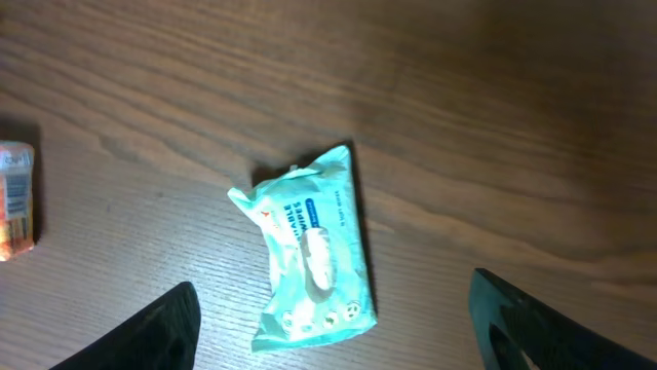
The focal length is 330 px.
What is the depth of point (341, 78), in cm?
21.7
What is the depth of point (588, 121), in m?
0.217
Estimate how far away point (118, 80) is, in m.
0.219
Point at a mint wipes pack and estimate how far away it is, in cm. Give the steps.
Pixel: (300, 206)
Edges: (288, 172), (316, 344)
Apparent size = sqrt((316 - 288)**2 + (344 - 172)**2) = 174 px
Real size ~ 10.8 cm
Distance = focal length * real size / apparent size = 330 * 10.8 / 174 = 20.5 cm
